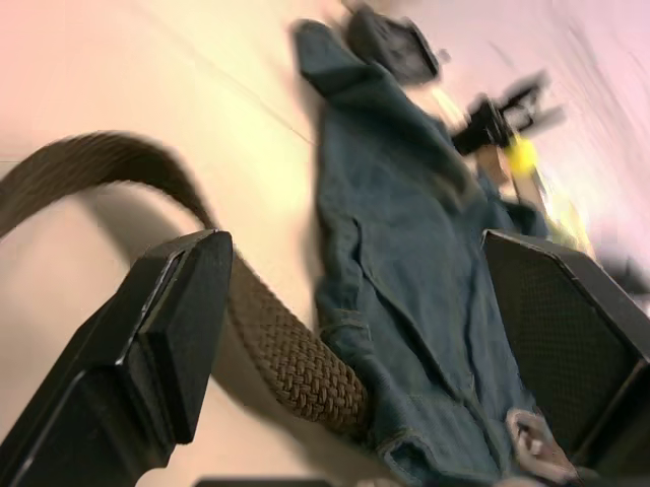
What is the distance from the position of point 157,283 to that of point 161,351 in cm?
1.2

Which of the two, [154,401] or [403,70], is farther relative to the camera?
[403,70]

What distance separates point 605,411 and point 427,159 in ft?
1.03

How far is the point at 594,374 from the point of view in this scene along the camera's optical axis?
6.4 cm

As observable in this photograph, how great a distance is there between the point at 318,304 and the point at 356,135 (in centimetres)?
16.3

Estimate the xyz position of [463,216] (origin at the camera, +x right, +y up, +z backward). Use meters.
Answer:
(0.131, 0.025, -0.377)

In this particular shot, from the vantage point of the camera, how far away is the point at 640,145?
76.7 centimetres

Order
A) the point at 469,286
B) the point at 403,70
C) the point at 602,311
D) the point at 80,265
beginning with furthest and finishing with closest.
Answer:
the point at 403,70
the point at 469,286
the point at 80,265
the point at 602,311

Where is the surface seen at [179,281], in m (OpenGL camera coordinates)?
(-0.025, -0.007, -0.069)

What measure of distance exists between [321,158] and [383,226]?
2.47 inches

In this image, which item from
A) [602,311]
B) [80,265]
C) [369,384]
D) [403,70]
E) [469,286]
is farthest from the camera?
[403,70]

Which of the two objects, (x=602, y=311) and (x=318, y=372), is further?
(x=318, y=372)

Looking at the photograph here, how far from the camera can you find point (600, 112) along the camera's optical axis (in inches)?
28.43

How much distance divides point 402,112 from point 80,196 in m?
0.26

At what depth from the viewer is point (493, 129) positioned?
0.48m

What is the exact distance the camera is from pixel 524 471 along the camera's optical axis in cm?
25.4

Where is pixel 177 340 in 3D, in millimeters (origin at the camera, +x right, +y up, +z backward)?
(-24, -16, -64)

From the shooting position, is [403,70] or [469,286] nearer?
[469,286]

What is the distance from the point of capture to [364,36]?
1.391ft

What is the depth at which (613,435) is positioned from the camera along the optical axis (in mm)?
63

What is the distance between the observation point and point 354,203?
264mm

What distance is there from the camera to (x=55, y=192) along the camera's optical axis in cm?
13.3

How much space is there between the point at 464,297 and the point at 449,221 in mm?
77
